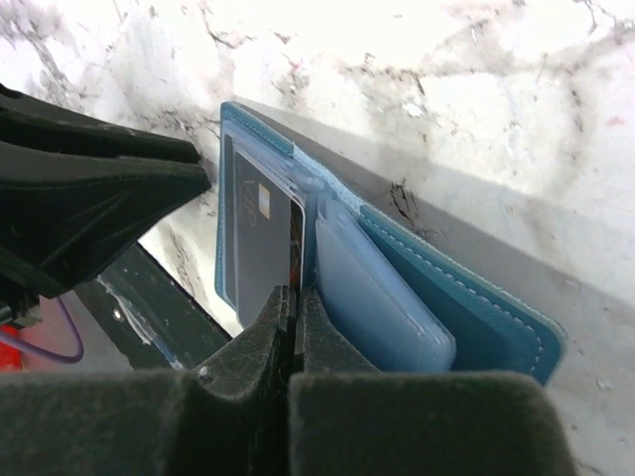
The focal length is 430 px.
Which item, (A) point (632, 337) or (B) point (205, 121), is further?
(B) point (205, 121)

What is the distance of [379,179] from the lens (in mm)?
146

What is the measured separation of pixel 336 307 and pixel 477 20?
87 millimetres

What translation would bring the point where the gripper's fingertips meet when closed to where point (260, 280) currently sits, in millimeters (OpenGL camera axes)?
(-16, 4, -15)

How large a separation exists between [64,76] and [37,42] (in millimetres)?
51

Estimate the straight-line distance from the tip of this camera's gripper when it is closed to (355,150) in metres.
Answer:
0.054

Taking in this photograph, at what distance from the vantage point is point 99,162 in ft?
0.540

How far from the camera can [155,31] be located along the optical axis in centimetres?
21.5

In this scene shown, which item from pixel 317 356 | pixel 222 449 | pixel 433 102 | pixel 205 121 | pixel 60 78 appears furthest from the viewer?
pixel 60 78

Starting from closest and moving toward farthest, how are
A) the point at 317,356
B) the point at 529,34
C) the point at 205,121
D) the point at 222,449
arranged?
the point at 222,449
the point at 317,356
the point at 529,34
the point at 205,121

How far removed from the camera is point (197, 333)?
0.269 metres

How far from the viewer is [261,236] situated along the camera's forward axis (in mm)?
155

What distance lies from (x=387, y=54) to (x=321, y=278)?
0.072m

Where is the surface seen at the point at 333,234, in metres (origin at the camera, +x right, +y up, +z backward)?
(0.005, 0.001, -0.123)

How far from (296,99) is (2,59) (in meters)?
0.398

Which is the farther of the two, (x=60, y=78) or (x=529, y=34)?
(x=60, y=78)

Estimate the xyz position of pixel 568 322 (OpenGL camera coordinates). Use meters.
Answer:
(0.068, -0.023, -0.116)

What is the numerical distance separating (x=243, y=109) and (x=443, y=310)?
11.1 cm

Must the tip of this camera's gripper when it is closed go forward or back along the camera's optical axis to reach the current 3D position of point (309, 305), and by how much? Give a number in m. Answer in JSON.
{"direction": "back", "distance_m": 0.031}

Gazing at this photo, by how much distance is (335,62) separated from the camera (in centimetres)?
14.6

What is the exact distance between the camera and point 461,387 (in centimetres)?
3.2

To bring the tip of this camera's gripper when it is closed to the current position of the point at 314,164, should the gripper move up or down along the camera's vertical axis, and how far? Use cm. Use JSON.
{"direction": "up", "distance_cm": 4.3}

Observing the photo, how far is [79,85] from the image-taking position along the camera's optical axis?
0.296 m

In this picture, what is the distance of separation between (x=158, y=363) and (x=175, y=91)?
0.199 meters

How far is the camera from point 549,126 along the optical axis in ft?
0.352

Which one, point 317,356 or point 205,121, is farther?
point 205,121

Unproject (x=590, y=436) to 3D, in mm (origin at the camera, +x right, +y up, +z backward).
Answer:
(76, -56, -119)
